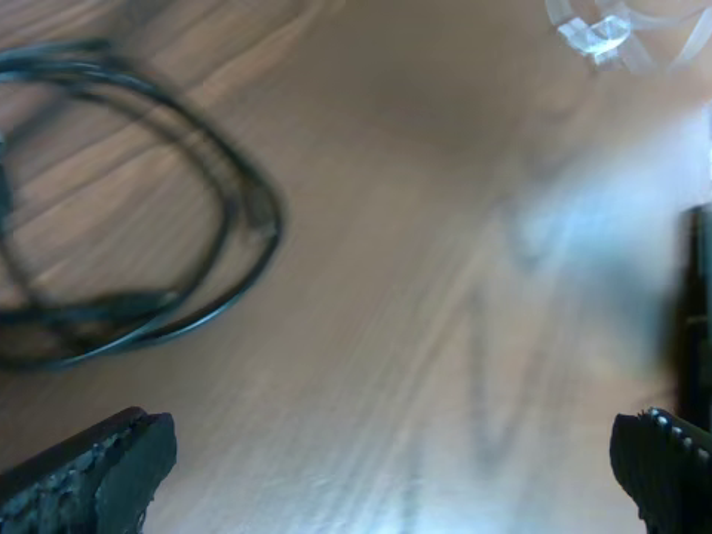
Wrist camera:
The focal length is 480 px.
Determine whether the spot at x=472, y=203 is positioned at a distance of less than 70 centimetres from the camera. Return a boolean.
True
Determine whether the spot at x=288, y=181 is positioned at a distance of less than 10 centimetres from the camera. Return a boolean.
False
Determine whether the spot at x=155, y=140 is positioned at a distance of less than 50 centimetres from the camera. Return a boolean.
True
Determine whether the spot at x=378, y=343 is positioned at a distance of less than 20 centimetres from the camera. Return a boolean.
False
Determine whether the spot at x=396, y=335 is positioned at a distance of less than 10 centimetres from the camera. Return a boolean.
False
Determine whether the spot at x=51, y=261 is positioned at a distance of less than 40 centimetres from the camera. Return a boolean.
True
